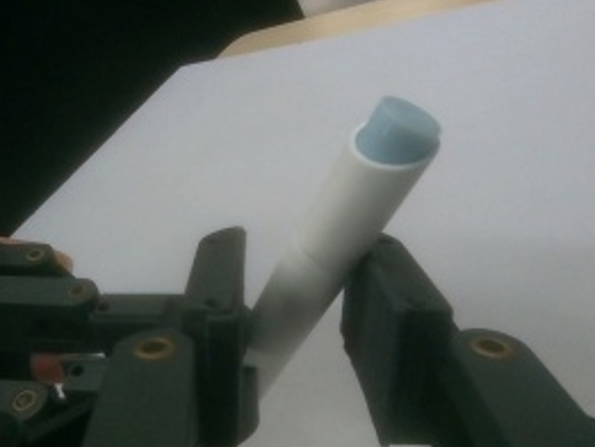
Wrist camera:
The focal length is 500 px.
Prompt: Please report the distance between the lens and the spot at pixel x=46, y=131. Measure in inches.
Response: 36.4 in or so.

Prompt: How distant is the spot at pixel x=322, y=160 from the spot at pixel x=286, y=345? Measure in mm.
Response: 214 mm or so.

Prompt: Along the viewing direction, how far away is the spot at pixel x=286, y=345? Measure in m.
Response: It's roughly 0.099 m from the lens.

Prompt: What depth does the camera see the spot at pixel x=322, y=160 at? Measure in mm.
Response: 303 mm.

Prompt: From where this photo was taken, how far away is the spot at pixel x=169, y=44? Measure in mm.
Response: I'd say 1256 mm.

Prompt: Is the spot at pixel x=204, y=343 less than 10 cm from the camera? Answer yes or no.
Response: yes

